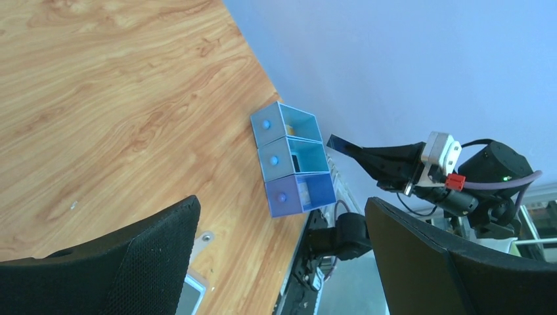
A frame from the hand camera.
Operator: Estimate the distance between the camera and the point at column 167, row 81. Answer in a sentence.
Robot: The distance between the camera and the point at column 167, row 81 comes out to 45.5 centimeters.
Operator: Estimate the distance between the camera and the point at column 71, row 121. Answer in a sentence.
Robot: The distance between the camera and the point at column 71, row 121 comes out to 32.4 centimeters.
Operator: Estimate the distance between the camera and the point at column 381, row 69. Answer in a sentence.
Robot: The distance between the camera and the point at column 381, row 69 comes out to 67.3 centimeters.
Operator: Estimate the distance between the camera and the point at column 445, row 24. Answer in a sentence.
Robot: The distance between the camera and the point at column 445, row 24 comes out to 58.2 centimeters.
Operator: Estimate the distance between the camera and the point at column 245, row 144. Answer in a sentence.
Robot: The distance between the camera and the point at column 245, row 144 comes out to 57.2 centimeters.
Operator: Estimate the distance between the camera and the point at column 52, row 112. Answer in a sentence.
Robot: The distance between the camera and the point at column 52, row 112 comes out to 31.2 centimeters.
Operator: distance camera the point at column 85, row 299
Answer in a sentence.
Robot: Along the camera's viewing axis, the point at column 85, row 299 is 6.3 centimeters out.
Operator: Not the pixel distance, the real one: how far is the point at column 167, row 81 from the point at column 445, row 24? Answer in a sentence.
Robot: The Euclidean distance from the point at column 167, row 81 to the point at column 445, row 24 measures 55.9 centimeters.
